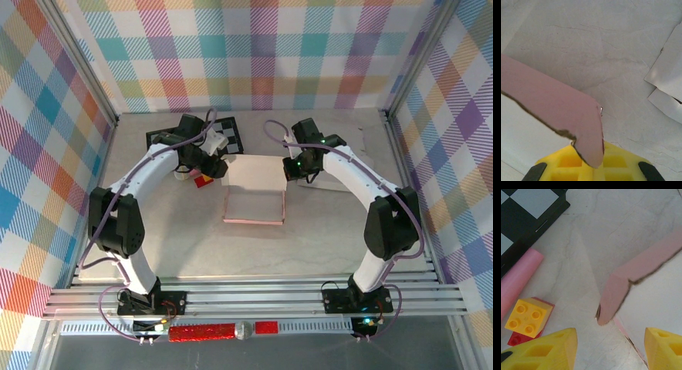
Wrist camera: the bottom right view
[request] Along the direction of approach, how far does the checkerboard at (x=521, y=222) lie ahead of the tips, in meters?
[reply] 0.121 meters.
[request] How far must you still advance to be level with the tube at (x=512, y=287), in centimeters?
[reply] 9.2 centimeters.
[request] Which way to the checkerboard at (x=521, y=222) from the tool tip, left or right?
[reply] Left.
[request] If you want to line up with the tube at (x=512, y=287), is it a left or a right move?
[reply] Left.
